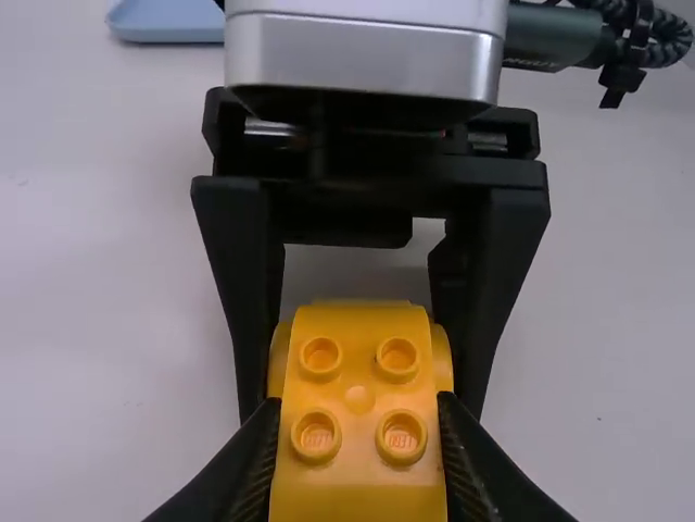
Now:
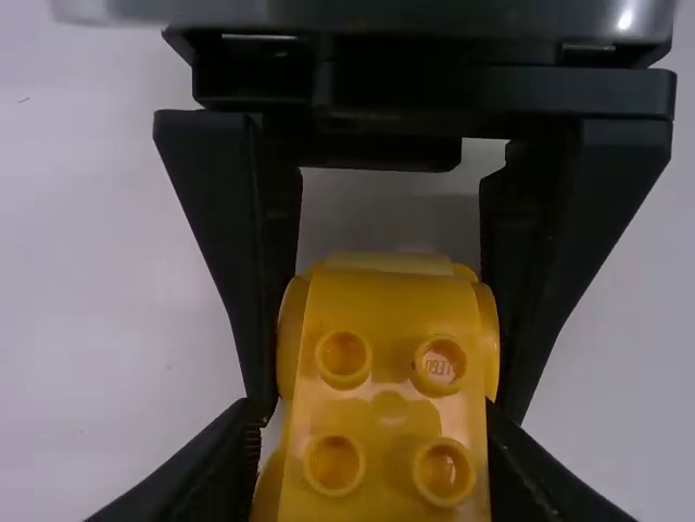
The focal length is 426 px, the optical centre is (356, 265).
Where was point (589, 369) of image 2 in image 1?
[505, 412]
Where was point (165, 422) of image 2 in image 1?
[123, 470]
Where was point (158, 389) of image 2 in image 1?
[118, 440]
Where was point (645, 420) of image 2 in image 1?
[553, 453]
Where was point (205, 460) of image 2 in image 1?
on the gripper
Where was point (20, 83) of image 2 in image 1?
[19, 180]
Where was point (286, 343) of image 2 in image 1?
on the gripper
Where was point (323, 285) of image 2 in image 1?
moved
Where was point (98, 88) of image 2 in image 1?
[91, 187]
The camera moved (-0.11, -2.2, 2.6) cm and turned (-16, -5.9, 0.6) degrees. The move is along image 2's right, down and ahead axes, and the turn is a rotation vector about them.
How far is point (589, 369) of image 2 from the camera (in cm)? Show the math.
Same point in image 1: (505, 412)
Lens distortion: small
Without the rotation = (505, 412) rotated by (16, 5.9, -0.6) degrees = (548, 289)
Shift in y = 289 - 369 = -80 px
Pixels from centre = 289 - 265 = 24 px
Depth = (focal length · move down - pixels from centre · move ahead) / shift = (426 · (-2.2) - 24 · 2.6) / (-80) = (-937.2 - 62.4) / (-80) = -999.6 / (-80) = 12.5 cm
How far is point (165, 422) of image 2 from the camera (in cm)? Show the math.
Same point in image 1: (123, 470)
Lens distortion: small
Without the rotation = (123, 470) rotated by (16, 5.9, -0.6) degrees = (195, 334)
Shift in y = 334 - 422 = -88 px
Pixels from centre = 334 - 265 = 69 px
Depth = (focal length · move down - pixels from centre · move ahead) / shift = (426 · (-2.2) - 69 · 2.6) / (-88) = (-937.2 - 179.4) / (-88) = -1116.6 / (-88) = 12.7 cm
